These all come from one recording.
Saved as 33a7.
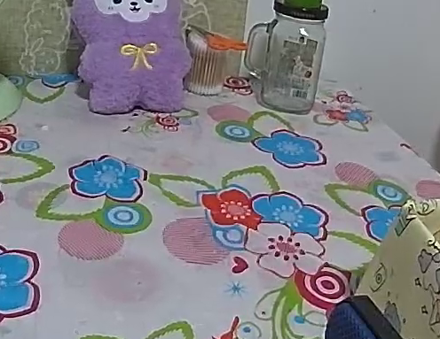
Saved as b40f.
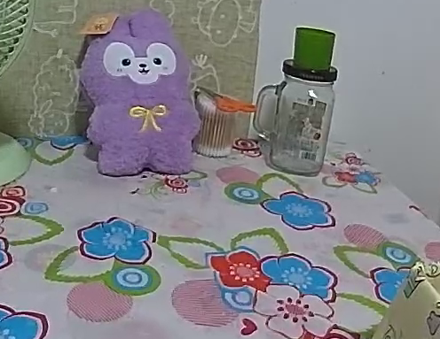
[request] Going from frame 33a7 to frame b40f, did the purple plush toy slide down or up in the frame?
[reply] Down.
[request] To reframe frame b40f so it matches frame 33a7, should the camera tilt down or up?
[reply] Down.
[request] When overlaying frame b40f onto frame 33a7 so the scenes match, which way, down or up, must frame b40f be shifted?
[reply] Up.
